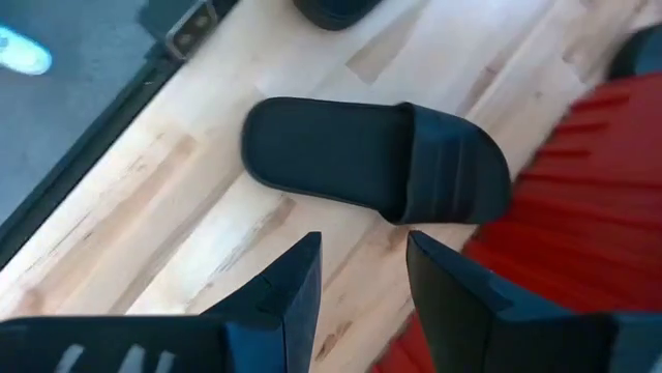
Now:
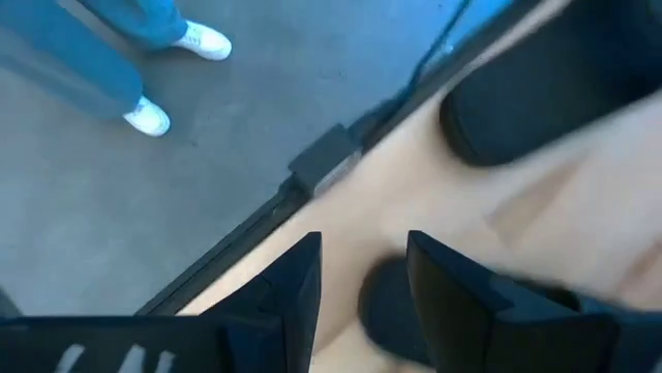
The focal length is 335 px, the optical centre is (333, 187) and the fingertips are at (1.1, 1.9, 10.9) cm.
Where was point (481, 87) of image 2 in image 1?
out of view
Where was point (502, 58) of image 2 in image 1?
out of view
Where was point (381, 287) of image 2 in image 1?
[257, 131]
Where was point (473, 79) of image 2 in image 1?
out of view
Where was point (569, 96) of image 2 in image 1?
out of view
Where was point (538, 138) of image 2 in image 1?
out of view
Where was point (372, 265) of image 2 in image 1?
[251, 118]
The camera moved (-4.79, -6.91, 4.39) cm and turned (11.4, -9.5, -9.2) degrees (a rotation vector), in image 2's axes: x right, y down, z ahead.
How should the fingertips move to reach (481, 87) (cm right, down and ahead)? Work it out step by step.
Same point in image 1: out of view, so can't triangulate
Depth ~ 27.6 cm
Right of the camera = (x - centre x) * depth / focal length = (481 - 333) * 27.6 / 335 = 12.2 cm
Down from the camera = (y - centre y) * depth / focal length = (87 - 187) * 27.6 / 335 = -8.2 cm
Offset = (right, down, depth) - fingertips = (12.2, -8.2, 27.6) - (1.1, 1.9, 10.9) = (11.1, -10.1, 16.7) cm
Would the fingertips close on that exact spot? no
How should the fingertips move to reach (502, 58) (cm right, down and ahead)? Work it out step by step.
Same point in image 1: out of view, so can't triangulate
Depth ~ 27.9 cm
Right of the camera = (x - centre x) * depth / focal length = (502 - 333) * 27.9 / 335 = 14.1 cm
Down from the camera = (y - centre y) * depth / focal length = (58 - 187) * 27.9 / 335 = -10.7 cm
Offset = (right, down, depth) - fingertips = (14.1, -10.7, 27.9) - (1.1, 1.9, 10.9) = (13.0, -12.6, 17.0) cm
Would the fingertips close on that exact spot? no
